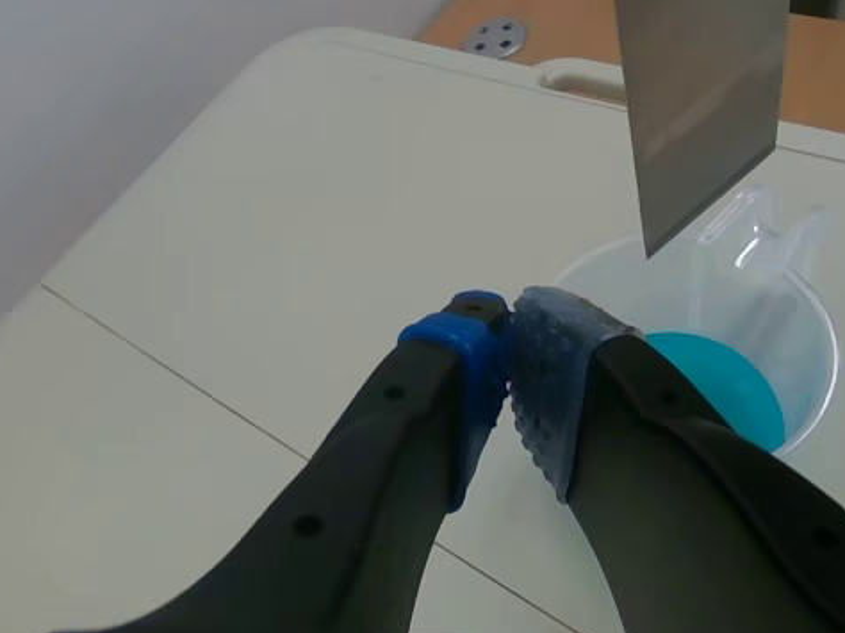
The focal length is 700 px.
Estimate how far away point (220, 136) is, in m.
0.478
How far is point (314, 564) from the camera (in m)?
0.062
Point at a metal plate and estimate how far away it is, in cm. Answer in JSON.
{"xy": [498, 38], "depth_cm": 81.5}
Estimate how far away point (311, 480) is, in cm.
7.2
